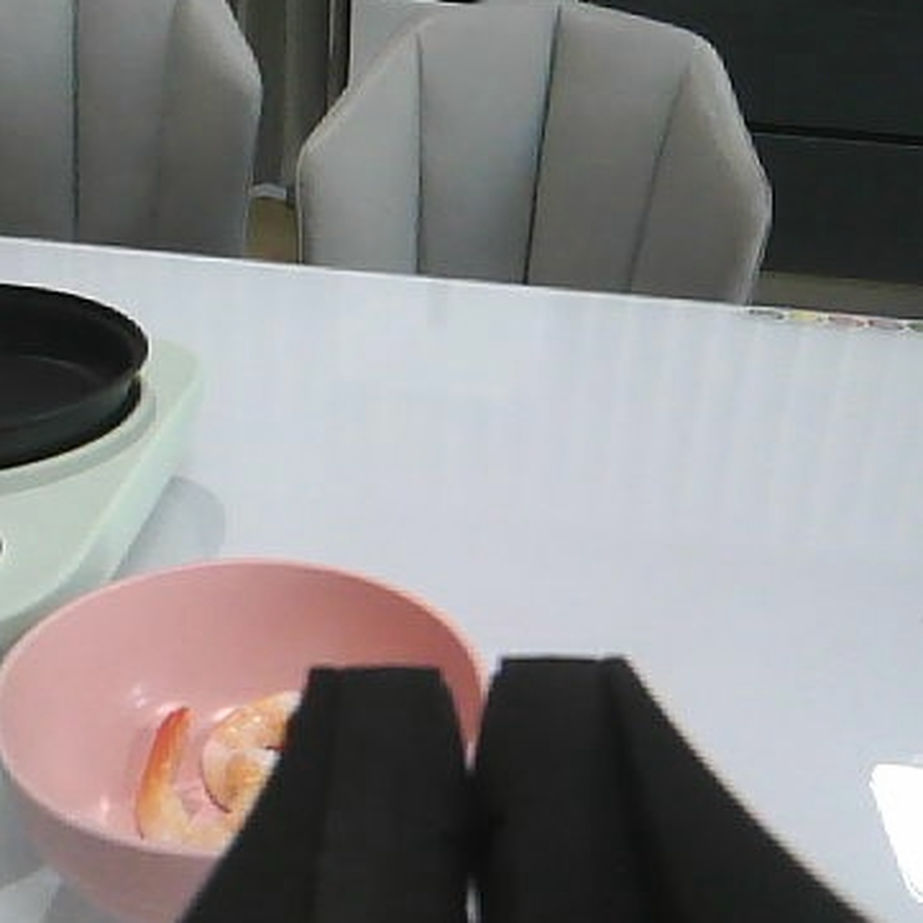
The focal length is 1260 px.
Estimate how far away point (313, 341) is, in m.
0.767
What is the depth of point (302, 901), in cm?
7.8
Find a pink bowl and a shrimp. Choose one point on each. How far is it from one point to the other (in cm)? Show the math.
Pink bowl: pixel (205, 635), depth ≈ 39.0 cm
Shrimp: pixel (246, 742), depth ≈ 37.5 cm
Offset across the image ≈ 3.3 cm
Depth offset = 39.0 - 37.5 = 1.5 cm
Total distance = √(offset across the image² + depth offset²) = √(3.3² + 1.5²) = 3.6 cm
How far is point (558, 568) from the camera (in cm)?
53.5
